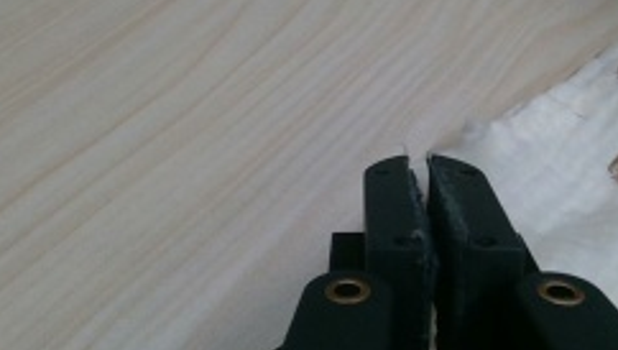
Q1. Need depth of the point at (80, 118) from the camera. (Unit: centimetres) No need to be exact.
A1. 21 centimetres

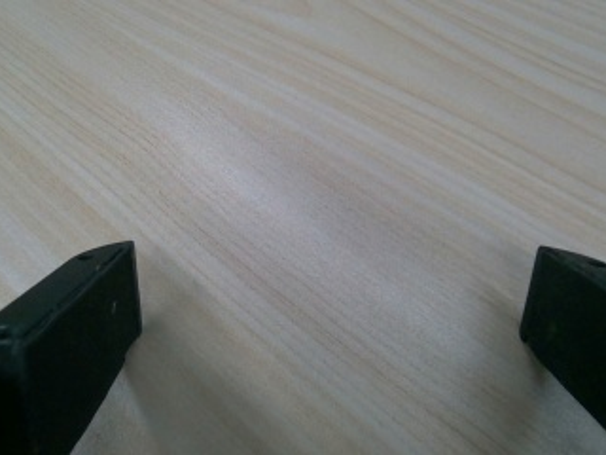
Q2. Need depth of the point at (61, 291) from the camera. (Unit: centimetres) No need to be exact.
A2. 6 centimetres

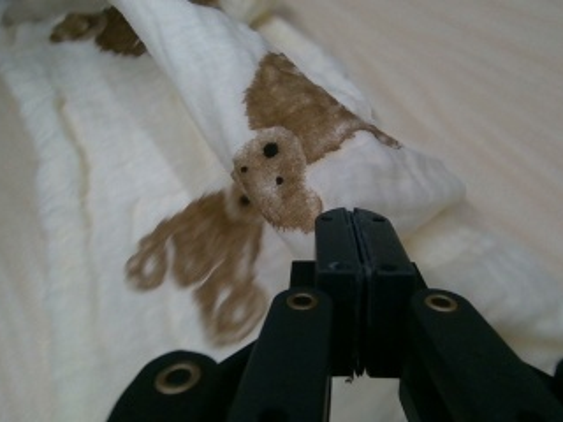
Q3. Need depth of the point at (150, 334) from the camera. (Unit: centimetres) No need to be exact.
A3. 14 centimetres

